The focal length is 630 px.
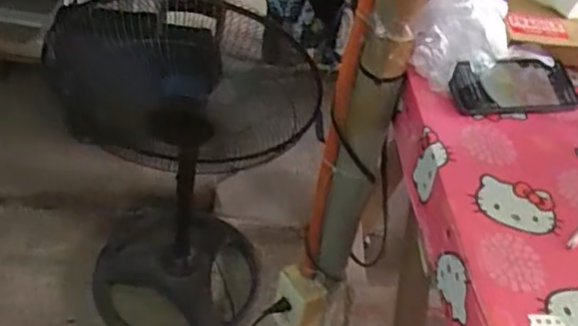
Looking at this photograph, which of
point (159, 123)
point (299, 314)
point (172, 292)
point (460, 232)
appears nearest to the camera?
point (460, 232)

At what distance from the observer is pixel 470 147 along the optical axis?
2.305 feet

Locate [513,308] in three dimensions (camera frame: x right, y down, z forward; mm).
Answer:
(192, 124, 538)

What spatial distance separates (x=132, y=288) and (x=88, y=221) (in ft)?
0.67

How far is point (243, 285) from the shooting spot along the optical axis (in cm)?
149.1

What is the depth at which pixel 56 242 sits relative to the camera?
164.0 cm

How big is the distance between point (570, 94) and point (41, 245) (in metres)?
1.35

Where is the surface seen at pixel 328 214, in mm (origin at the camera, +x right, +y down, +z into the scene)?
(62, 81, 982)

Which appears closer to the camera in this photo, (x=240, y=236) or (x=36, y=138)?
(x=240, y=236)

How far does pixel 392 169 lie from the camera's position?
3.013 feet

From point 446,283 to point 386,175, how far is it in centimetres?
32.4

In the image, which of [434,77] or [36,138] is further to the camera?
[36,138]

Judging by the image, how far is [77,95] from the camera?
1.33 metres

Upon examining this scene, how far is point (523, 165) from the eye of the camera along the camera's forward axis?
2.255 ft

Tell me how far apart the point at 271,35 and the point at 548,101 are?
2.051 feet

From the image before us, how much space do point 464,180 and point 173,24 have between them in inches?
22.34

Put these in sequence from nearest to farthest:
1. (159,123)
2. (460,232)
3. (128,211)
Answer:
(460,232) → (159,123) → (128,211)

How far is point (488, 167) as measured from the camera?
2.215 feet

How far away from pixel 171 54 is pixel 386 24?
0.36 meters

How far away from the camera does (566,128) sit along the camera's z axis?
0.76 meters

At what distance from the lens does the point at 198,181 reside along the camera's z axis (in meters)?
1.70

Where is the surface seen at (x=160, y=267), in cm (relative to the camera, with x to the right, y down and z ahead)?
(-31.0, 25.3, 151.8)

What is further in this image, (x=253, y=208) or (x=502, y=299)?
(x=253, y=208)
